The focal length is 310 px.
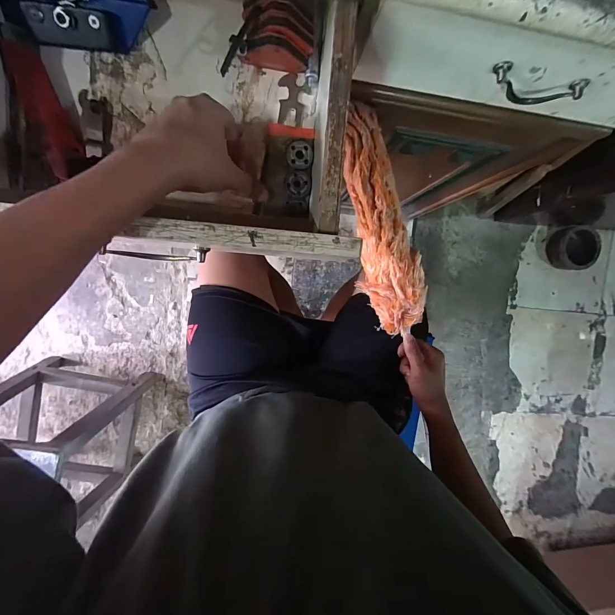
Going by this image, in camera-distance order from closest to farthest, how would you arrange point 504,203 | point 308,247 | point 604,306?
point 308,247
point 504,203
point 604,306

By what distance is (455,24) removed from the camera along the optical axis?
11.86 inches

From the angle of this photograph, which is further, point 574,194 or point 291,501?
point 574,194

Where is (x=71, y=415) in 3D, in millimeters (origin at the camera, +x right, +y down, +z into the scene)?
(-831, 379, 1100)

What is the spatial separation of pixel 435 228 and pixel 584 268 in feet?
1.86

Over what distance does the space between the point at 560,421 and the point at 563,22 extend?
1.53 m

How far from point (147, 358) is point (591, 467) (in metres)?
1.88

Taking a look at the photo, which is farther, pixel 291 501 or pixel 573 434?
pixel 573 434

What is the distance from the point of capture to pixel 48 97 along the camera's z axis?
30.6 cm

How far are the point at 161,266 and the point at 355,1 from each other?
39.22 inches

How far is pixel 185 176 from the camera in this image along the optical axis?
255mm

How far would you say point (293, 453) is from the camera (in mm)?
292

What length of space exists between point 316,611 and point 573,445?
168.3 centimetres

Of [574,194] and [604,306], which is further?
[604,306]

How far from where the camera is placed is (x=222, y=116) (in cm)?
29.3

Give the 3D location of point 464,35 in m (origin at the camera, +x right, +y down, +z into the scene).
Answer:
(0.154, -0.268, 0.308)

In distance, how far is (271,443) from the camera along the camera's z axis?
0.31m

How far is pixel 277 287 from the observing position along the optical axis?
658 mm

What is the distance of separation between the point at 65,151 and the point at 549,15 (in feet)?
1.45

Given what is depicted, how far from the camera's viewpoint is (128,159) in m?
0.23

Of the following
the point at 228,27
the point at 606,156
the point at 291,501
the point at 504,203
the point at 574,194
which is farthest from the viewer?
the point at 504,203

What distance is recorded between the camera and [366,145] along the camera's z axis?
1.412 feet

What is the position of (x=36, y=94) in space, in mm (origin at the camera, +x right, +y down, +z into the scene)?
(-261, -205, 301)
